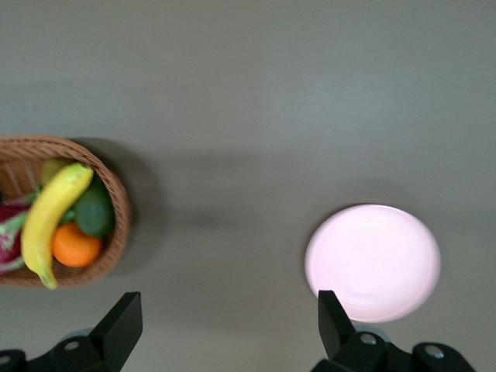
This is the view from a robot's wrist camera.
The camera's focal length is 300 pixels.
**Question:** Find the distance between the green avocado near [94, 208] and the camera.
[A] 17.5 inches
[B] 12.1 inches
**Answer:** [A]

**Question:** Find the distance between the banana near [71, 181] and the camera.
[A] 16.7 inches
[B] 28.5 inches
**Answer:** [A]

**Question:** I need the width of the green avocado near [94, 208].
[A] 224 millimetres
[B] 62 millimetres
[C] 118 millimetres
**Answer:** [B]

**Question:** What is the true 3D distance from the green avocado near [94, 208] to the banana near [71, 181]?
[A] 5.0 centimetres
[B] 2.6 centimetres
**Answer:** [A]

